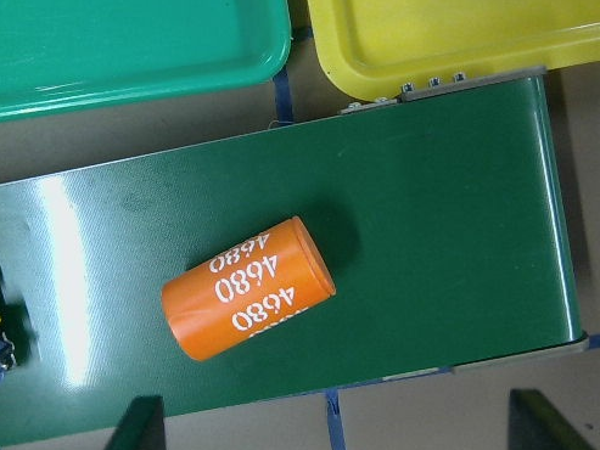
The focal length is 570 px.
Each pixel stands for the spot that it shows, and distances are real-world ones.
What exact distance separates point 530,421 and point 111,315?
0.803 feet

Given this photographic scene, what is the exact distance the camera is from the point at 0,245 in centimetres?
31.5

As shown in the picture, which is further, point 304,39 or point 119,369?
point 304,39

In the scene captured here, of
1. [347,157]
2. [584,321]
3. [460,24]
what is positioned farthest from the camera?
[584,321]

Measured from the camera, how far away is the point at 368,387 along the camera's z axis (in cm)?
40.1

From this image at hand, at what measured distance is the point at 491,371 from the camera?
399mm

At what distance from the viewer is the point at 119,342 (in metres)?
0.32

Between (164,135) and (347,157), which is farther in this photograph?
(164,135)

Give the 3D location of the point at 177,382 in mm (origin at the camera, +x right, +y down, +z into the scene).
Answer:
(-70, 89, 324)

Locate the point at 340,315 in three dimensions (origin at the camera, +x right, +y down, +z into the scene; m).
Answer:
(0.022, 0.050, 0.318)

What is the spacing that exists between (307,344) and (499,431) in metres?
0.18

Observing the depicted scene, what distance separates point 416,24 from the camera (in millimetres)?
362

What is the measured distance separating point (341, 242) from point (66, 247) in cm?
15.3

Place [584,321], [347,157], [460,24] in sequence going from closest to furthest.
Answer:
[347,157] < [460,24] < [584,321]

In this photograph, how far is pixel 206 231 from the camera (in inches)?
12.33

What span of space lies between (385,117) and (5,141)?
0.25m

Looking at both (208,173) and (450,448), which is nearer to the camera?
(208,173)

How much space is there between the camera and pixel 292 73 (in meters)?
0.37

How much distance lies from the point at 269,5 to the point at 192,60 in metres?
0.06

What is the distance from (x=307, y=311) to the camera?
31.8 cm

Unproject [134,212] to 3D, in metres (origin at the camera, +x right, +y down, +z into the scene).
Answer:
(-0.092, -0.007, 0.312)

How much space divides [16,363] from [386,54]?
0.958 feet

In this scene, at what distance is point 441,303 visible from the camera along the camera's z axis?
1.039ft
